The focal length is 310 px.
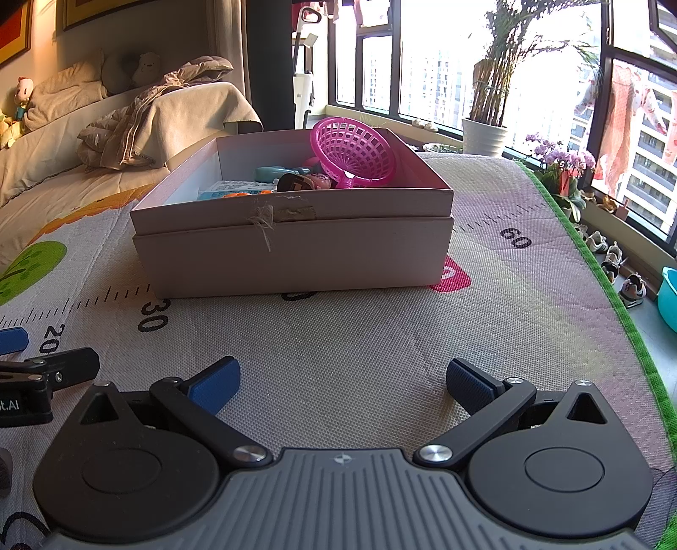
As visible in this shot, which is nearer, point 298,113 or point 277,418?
point 277,418

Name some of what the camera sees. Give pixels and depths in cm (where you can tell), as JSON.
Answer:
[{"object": "pink basket", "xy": [353, 154], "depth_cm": 25.6}, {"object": "printed mat", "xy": [381, 339], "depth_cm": 16.7}, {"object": "pale blue packet", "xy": [220, 188], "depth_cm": 22.3}, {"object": "small dark toy", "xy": [295, 182], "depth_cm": 22.1}, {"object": "cardboard box", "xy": [295, 254], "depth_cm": 17.6}, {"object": "teal toy", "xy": [274, 172]}]

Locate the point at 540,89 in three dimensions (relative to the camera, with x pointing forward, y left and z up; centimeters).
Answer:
(139.2, -123.1, 123.4)

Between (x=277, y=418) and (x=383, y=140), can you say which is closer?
(x=277, y=418)

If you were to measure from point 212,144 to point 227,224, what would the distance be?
0.592 ft

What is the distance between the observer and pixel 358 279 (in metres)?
0.19

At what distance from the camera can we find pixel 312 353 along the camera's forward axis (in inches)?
6.30

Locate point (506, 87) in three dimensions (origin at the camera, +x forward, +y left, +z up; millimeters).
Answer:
(1388, -952, 1163)

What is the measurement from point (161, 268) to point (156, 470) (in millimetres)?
158

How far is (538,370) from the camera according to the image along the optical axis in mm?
143

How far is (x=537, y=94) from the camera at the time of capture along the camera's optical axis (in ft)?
4.67

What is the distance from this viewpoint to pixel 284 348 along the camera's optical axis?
162mm

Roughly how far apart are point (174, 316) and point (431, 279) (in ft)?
0.54

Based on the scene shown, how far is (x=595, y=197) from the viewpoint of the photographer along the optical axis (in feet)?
4.35

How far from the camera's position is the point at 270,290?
0.19 metres

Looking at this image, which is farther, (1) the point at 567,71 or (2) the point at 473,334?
(1) the point at 567,71

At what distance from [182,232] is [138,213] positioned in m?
0.03

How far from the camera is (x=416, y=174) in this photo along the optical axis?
0.22 metres
